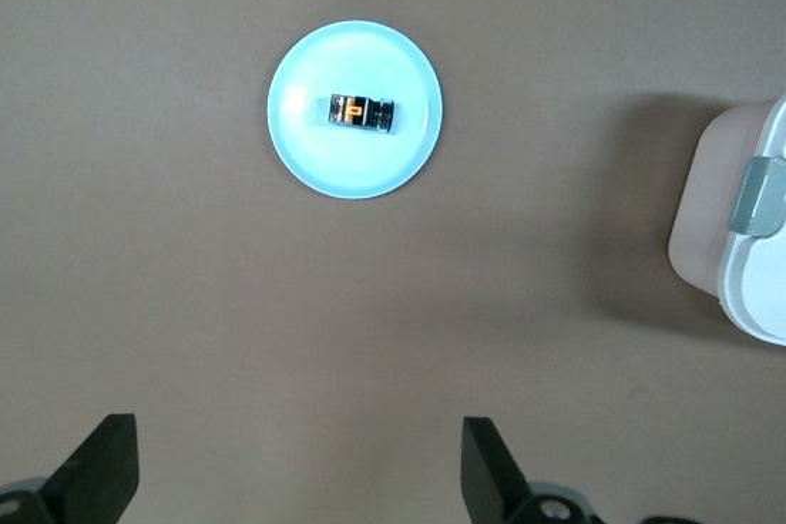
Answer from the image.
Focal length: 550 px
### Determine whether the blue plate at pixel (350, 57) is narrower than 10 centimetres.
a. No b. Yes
a.

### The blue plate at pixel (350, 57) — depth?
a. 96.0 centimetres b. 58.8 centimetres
b.

